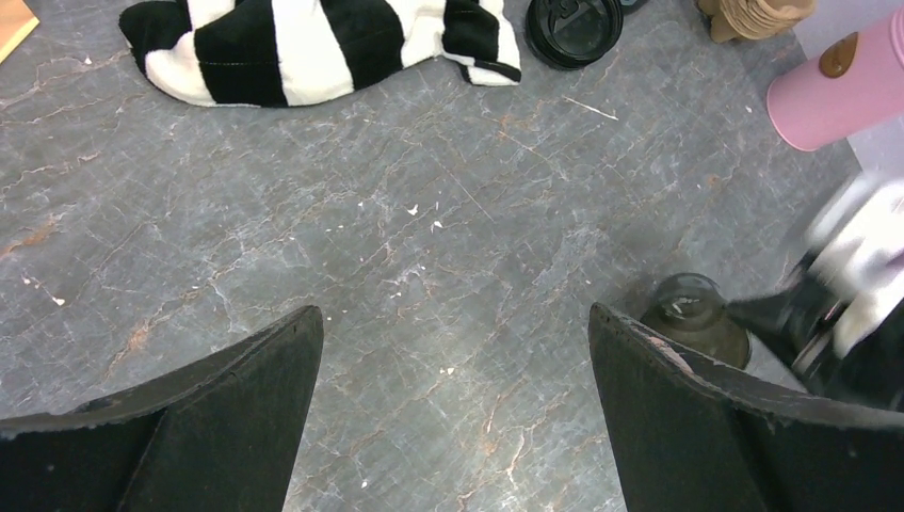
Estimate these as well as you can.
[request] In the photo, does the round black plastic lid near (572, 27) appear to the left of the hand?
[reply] nope
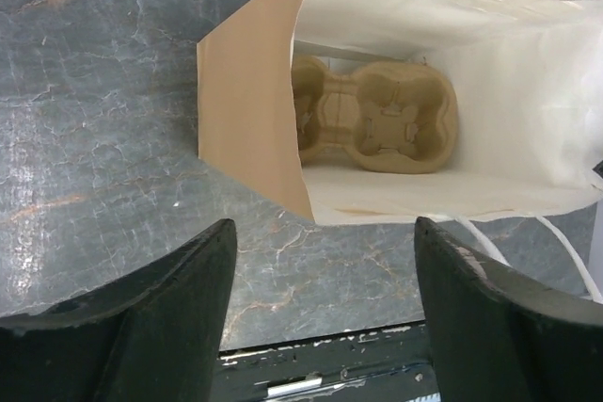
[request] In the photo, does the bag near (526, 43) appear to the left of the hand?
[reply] nope
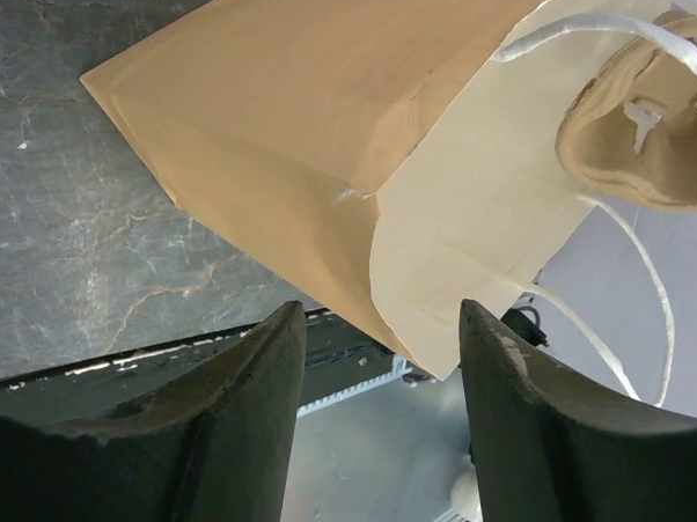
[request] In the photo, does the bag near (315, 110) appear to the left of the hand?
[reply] yep
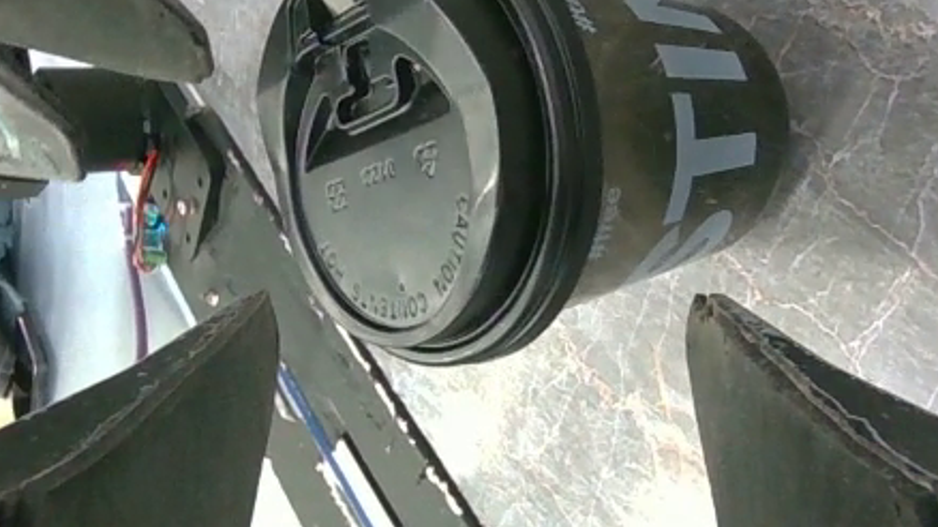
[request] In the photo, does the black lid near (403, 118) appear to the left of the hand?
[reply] yep
